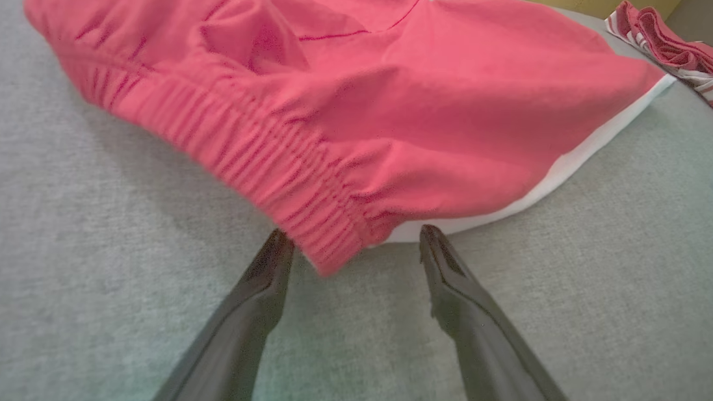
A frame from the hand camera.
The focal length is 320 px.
The camera depth at the gathered waistband at (232, 138) is 3.2 in.
The camera depth at the surface at (118, 214) is 4.1 in.
The camera depth at the surface at (188, 273) is 3.9 in.
The camera depth at the surface at (273, 185) is 3.2 in.
The camera depth at the surface at (289, 310) is 3.9 in.
The camera depth at the surface at (218, 362) is 2.3 in.
The surface at (683, 99) lies at roughly 11.0 in from the camera.
